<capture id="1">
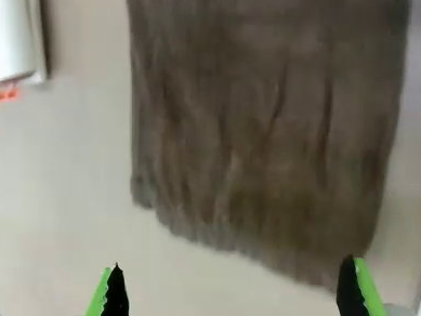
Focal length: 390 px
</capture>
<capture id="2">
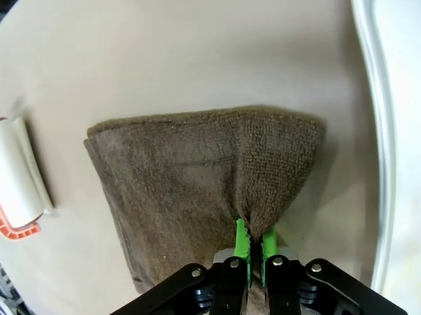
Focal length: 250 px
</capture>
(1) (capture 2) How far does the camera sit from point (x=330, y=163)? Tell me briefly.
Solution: Looks like 4.9 inches.
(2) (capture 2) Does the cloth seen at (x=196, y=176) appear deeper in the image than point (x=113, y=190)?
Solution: No.
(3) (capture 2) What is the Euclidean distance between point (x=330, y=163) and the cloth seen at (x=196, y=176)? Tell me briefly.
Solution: approx 3.0 inches
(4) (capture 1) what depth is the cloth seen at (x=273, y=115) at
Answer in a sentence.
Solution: The depth is 7.8 inches.
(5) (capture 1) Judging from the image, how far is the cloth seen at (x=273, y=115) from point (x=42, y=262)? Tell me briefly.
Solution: Around 11.9 inches, point to point.
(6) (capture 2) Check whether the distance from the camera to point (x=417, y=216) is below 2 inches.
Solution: No.
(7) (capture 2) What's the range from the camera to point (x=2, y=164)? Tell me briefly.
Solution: About 7.3 inches from the camera.
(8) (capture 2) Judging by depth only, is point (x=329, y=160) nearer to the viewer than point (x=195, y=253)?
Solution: Yes.
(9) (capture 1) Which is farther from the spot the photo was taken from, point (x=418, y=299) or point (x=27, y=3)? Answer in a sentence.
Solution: The more distant is point (x=27, y=3).
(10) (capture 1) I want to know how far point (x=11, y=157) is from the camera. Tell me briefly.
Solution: Close to 14.1 inches.
